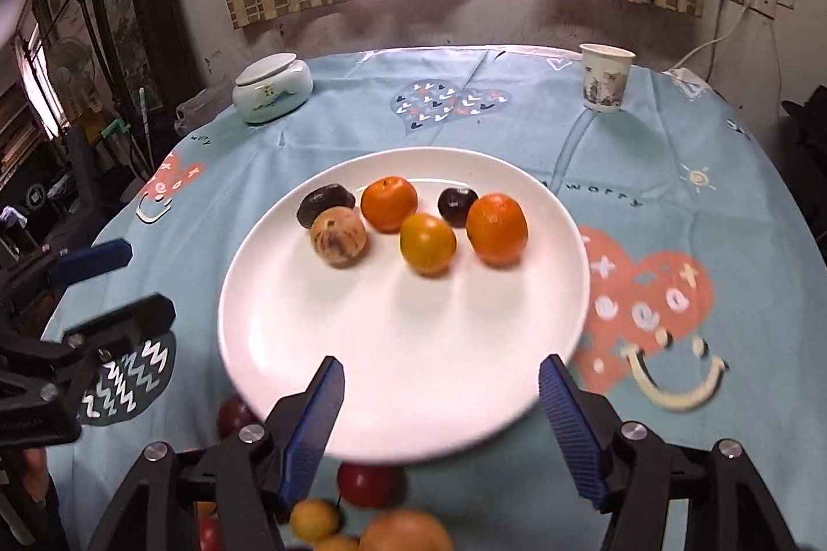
Question: I'm trying to figure out which is smaller in real life, the yellow fruit seen at (x=427, y=244) or the white plate seen at (x=390, y=344). Which is it?
Answer: yellow fruit

Question: Which direction on screen, down or up, brings the white plate seen at (x=390, y=344) to the dark plum?
Answer: up

Question: What is the camera-frame offset (left/right, up/down, forward/back) of the white plate seen at (x=390, y=344) relative to the yellow fruit seen at (x=427, y=244)? [cm]
Answer: left: 2.4; down: 6.5; back: 1.1

